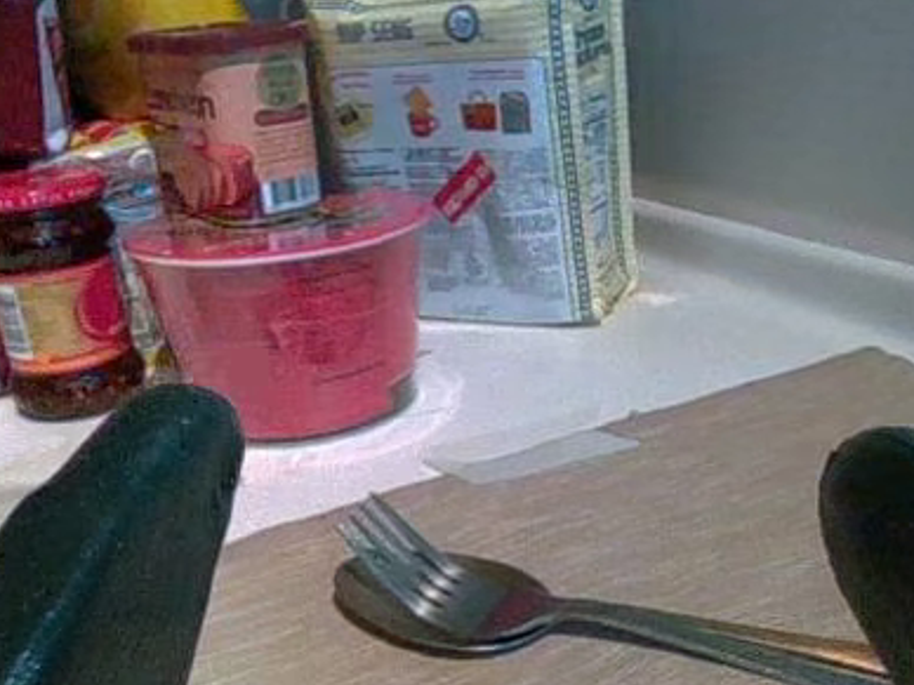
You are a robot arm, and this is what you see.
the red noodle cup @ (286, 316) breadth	10.2 centimeters
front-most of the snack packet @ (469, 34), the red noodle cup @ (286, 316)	the red noodle cup
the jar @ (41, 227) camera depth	40.8 centimeters
